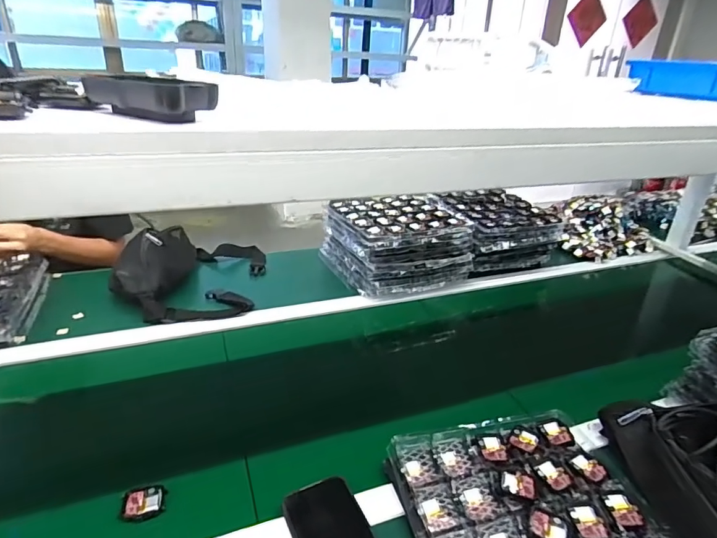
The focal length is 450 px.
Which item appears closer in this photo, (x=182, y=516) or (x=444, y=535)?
(x=444, y=535)

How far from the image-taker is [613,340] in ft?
4.346

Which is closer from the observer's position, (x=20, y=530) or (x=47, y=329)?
(x=20, y=530)

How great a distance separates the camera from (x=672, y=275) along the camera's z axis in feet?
3.794

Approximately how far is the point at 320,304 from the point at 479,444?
0.461 meters

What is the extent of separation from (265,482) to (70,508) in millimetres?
217

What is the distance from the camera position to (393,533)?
1.573 ft

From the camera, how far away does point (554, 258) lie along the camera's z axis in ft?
3.819

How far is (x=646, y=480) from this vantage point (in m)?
0.522

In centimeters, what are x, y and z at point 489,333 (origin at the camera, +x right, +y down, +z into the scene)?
(34.0, 16.6, 115.5)

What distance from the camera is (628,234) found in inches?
49.85

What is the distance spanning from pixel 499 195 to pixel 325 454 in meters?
0.907

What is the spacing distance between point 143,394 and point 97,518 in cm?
33.0

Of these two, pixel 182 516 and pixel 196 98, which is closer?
pixel 196 98

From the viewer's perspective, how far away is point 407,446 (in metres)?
0.560

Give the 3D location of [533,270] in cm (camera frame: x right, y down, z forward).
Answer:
(44.9, 0.4, 114.6)

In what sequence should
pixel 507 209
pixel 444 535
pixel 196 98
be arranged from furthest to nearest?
1. pixel 507 209
2. pixel 444 535
3. pixel 196 98

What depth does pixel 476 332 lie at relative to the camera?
45.11 inches

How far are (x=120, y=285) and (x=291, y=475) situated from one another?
53.0cm

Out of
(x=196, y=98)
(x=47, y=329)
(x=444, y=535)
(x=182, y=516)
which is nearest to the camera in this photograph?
(x=196, y=98)

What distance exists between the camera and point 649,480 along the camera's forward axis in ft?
1.697

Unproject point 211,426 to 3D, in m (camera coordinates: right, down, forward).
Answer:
(-0.273, 0.292, 0.825)

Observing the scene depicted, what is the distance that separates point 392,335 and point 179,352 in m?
0.491
